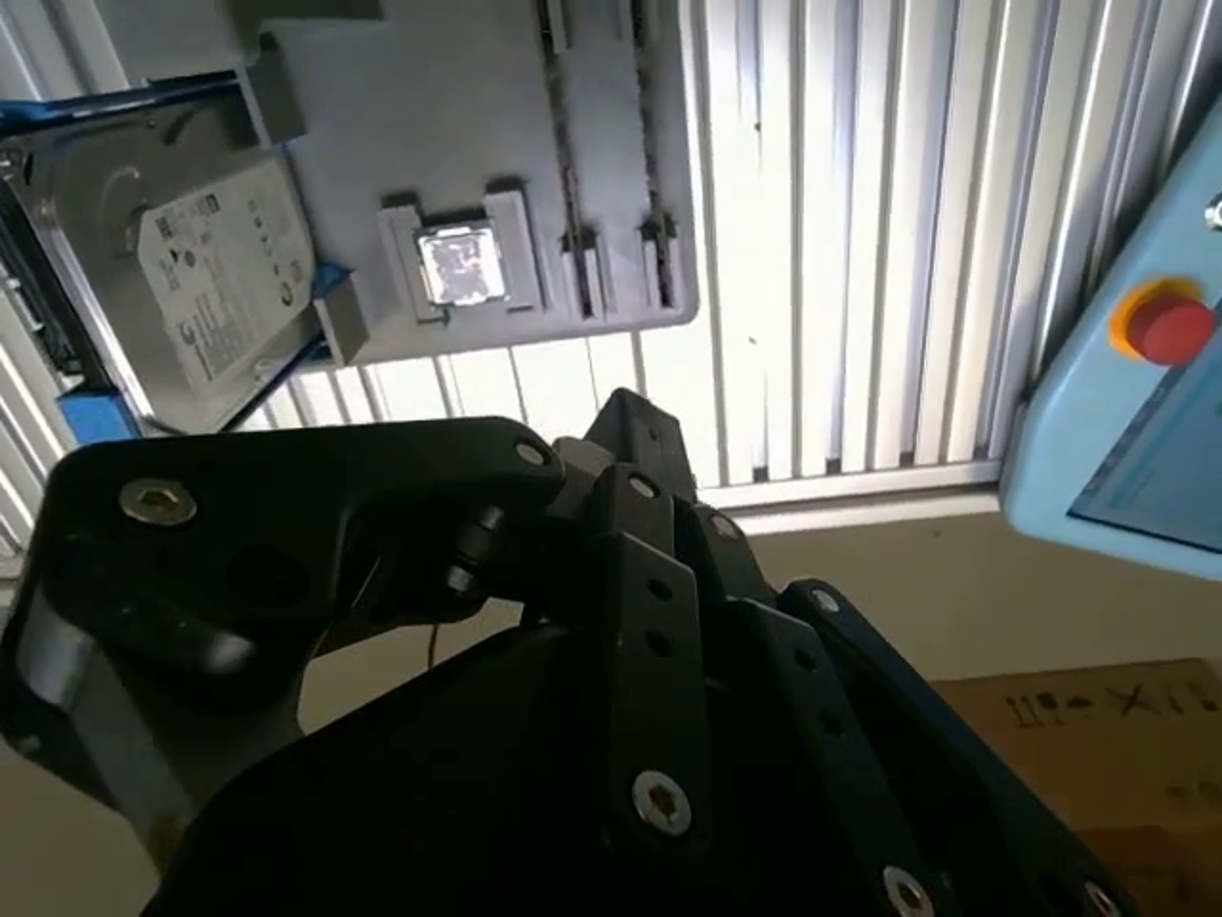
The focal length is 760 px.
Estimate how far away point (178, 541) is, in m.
0.069
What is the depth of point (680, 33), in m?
0.305
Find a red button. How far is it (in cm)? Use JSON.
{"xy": [1165, 325], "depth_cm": 31.5}
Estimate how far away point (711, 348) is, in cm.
37.8
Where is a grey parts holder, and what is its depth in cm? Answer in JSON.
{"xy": [480, 134], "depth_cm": 31.8}
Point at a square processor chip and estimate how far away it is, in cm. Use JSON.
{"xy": [461, 264], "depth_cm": 33.6}
